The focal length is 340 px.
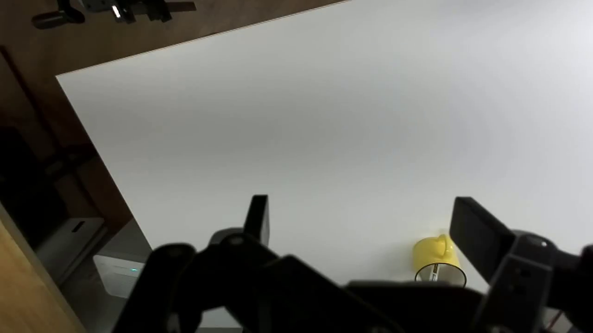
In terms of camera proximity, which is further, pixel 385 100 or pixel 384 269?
pixel 384 269

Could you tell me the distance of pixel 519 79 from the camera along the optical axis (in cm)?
55.4

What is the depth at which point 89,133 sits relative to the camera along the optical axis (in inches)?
29.23

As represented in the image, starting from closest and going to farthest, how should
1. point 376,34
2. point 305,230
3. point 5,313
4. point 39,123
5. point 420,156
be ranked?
point 376,34
point 420,156
point 305,230
point 5,313
point 39,123

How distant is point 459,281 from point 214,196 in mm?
560

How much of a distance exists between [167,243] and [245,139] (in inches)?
15.56

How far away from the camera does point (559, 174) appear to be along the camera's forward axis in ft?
2.054

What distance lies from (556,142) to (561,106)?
0.068 meters

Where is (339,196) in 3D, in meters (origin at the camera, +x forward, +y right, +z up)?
(0.728, 0.089, -0.062)

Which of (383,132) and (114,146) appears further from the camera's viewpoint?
(114,146)

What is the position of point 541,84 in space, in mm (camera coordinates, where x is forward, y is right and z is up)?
(553, 396, 136)

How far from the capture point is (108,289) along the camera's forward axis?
177.6 centimetres

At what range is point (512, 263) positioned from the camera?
96 mm

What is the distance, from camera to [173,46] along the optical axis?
2.021 feet

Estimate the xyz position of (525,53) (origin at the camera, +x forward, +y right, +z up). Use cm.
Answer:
(53.3, 35.6, 18.0)

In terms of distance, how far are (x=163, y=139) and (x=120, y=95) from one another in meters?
0.119

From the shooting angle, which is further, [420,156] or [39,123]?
[39,123]

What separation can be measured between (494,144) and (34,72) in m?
2.120

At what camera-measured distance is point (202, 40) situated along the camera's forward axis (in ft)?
1.976

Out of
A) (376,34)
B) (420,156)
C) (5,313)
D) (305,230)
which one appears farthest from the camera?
(5,313)

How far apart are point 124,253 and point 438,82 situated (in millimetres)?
1640

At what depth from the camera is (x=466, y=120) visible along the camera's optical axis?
602mm

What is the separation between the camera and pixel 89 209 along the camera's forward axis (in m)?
2.239
